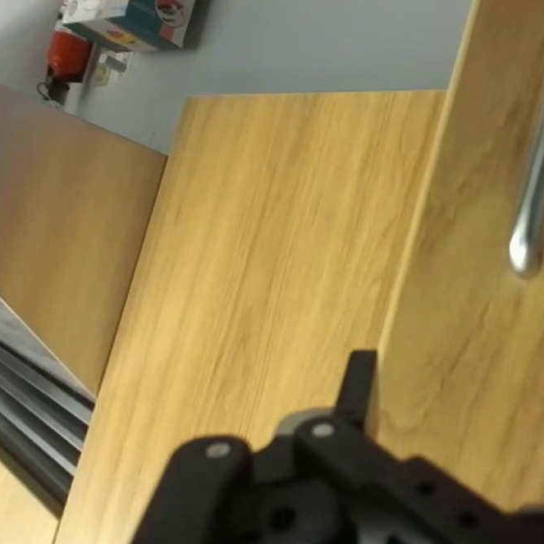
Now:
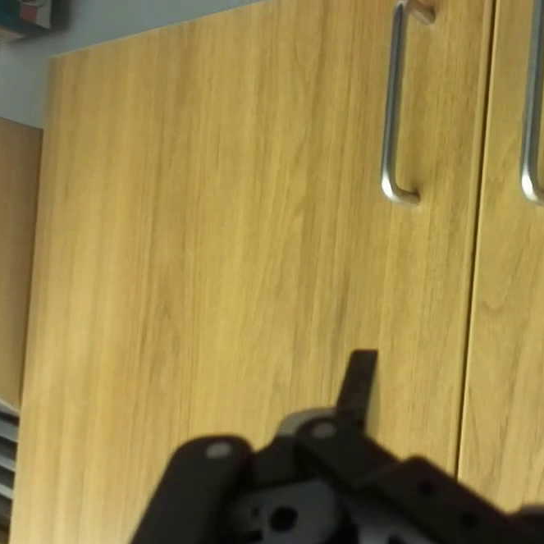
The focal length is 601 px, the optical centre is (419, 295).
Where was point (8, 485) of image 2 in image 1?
[72, 462]
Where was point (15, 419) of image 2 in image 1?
[90, 404]
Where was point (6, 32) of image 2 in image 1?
[144, 44]
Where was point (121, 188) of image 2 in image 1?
[226, 223]
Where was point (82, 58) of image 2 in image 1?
[214, 104]
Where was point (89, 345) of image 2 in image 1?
[170, 354]
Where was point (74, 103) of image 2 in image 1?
[199, 140]
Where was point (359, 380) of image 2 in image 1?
on the gripper
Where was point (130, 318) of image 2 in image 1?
[210, 339]
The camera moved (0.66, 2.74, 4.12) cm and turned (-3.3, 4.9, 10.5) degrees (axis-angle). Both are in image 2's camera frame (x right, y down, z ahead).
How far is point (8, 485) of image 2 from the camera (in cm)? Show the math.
Match in image 1: (72, 462)
Lens distortion: small
Without the rotation = (72, 462) rotated by (3.3, -4.9, -10.5) degrees = (42, 500)
Parallax in x = 42 - 8 = 34 px
Pixels from centre = 42 - 419 = -377 px
Depth = (focal length * move right - pixels from centre * move ahead) / parallax = (601 * 0.66 - (-377) * 4.12) / 34 = (396.66 - (-1553.24)) / 34 = 1949.9 / 34 = 57.4 cm
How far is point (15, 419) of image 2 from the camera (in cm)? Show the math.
Match in image 1: (90, 404)
Lens distortion: small
Without the rotation = (90, 404) rotated by (3.3, -4.9, -10.5) degrees = (48, 438)
Parallax in x = 48 - 15 = 33 px
Pixels from centre = 48 - 419 = -371 px
Depth = (focal length * move right - pixels from centre * move ahead) / parallax = (601 * 0.66 - (-371) * 4.12) / 33 = (396.66 - (-1528.52)) / 33 = 1925.18 / 33 = 58.3 cm
